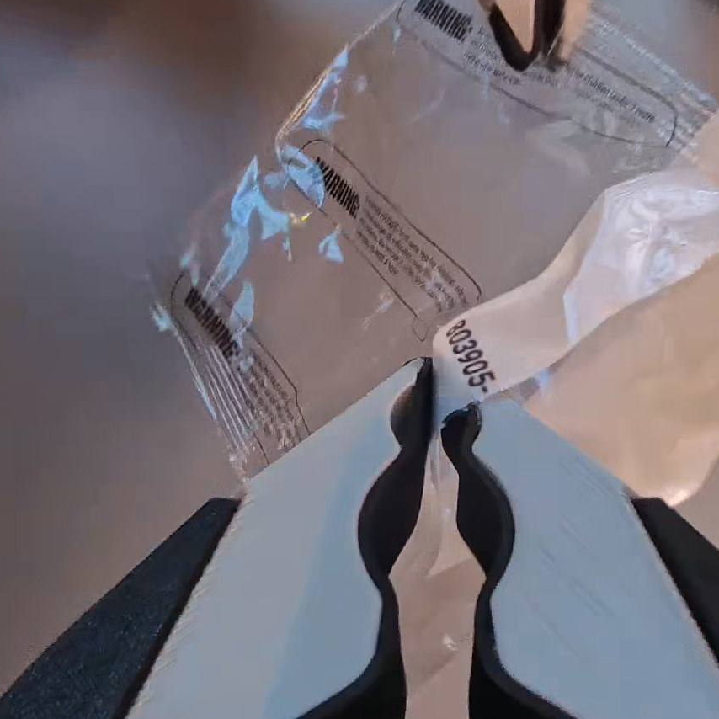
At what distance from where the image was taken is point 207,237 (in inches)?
10.50

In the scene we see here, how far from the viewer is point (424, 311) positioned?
0.566 feet

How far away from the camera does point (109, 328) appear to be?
10.26 inches

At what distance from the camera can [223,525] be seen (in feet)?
0.30
